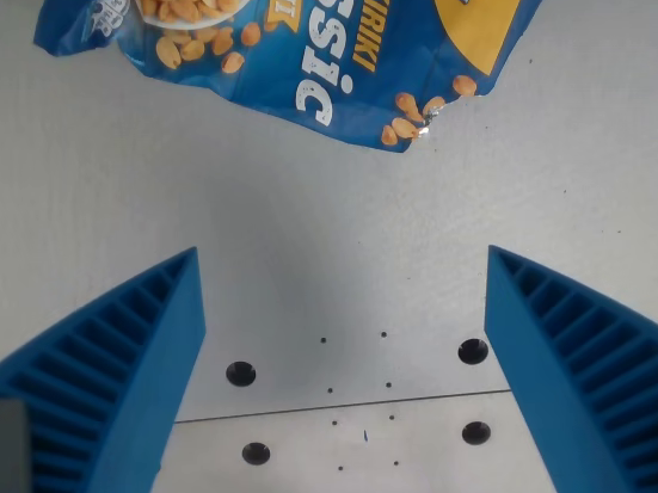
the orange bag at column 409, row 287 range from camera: Not in this picture
